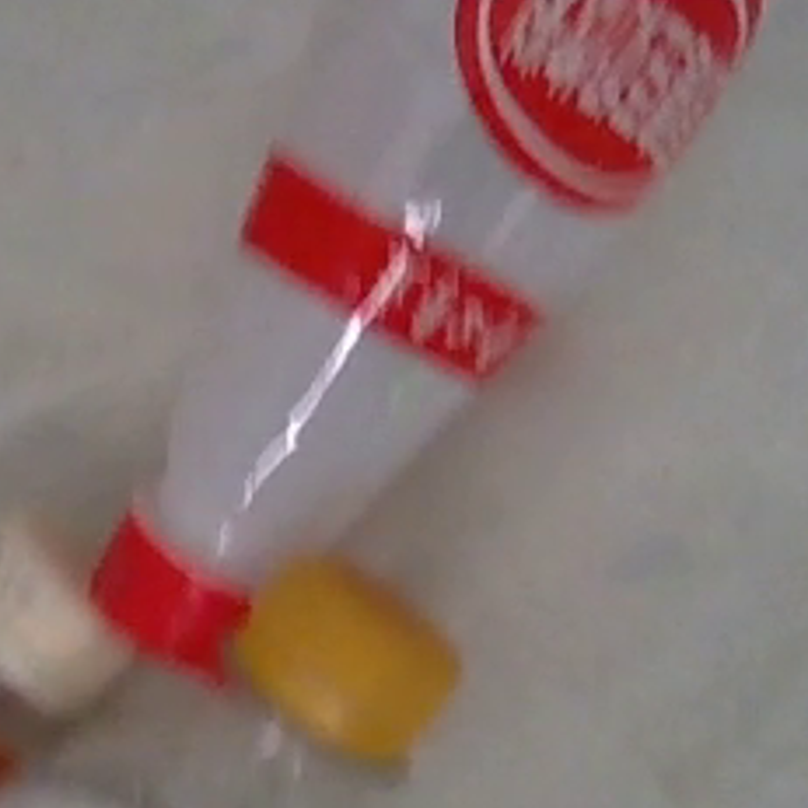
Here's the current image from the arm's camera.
[request] If this photo were flipped top-to-bottom, would the white-labelled bottle at pixel (508, 85) appear to the right or left of the yellow cap at pixel (337, 648)?
[reply] Right
[request] Reading the photo as a north-up map, which of the yellow cap at pixel (337, 648) or the white-labelled bottle at pixel (508, 85) would you reach first when walking in from its northern edge?
[reply] The white-labelled bottle
[request] Reading the picture downward from its upper edge, which comes last, the white-labelled bottle at pixel (508, 85) or the yellow cap at pixel (337, 648)?
[reply] The yellow cap
[request] Compared with the white-labelled bottle at pixel (508, 85), which side edge of the frame is the yellow cap at pixel (337, 648) closer to, left or right?
[reply] Left
